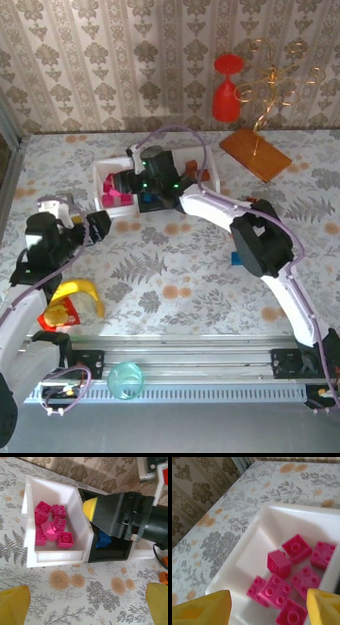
**Given the gripper's current pointing direction, how far ahead of the fingertips is the white container at 270,522 (inches)? Reply in plain English.**
Roughly 5.1 inches ahead of the tips.

**Estimate the sideways and vertical offset of the white container at 270,522 from the gripper's line of sight. In inches, please. Reply in plain English.**
I'd say 0.2 inches to the right and 0.3 inches up.

